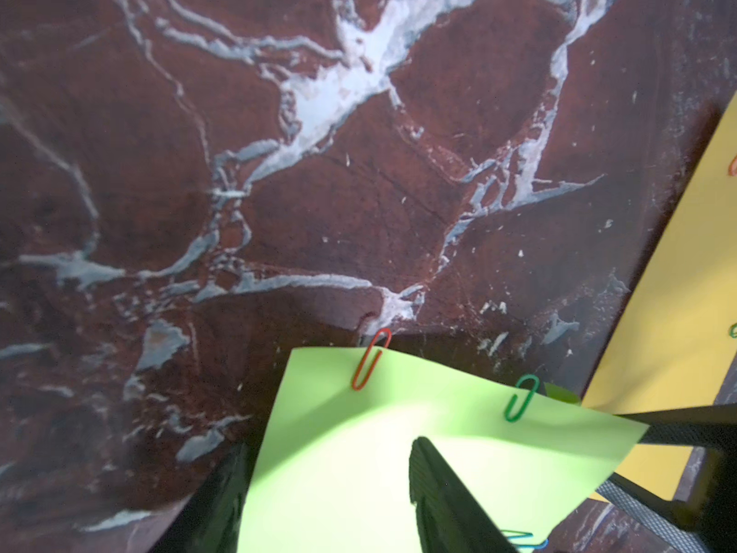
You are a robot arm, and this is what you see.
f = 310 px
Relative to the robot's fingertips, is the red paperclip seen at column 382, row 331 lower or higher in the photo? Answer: The red paperclip seen at column 382, row 331 is higher in the photo.
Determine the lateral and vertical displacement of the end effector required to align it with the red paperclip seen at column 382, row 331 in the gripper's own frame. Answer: To center the red paperclip seen at column 382, row 331 on the tool axis, the gripper moves 1.8 centimeters right and 2.2 centimeters up.
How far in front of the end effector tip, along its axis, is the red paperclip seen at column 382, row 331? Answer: That'd be 2.6 centimeters.
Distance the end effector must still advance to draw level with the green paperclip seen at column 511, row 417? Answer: Approx. 2.6 centimeters.
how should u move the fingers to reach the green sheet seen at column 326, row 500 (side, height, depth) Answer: The move is 0.1 centimeters left, 2.7 centimeters down and 0.1 centimeters forward.
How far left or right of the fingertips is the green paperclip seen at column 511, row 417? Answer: Estimate: 7.4 centimeters right.
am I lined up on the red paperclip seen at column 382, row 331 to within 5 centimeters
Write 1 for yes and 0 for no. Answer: 1
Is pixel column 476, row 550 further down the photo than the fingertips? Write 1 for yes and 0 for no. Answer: 1.
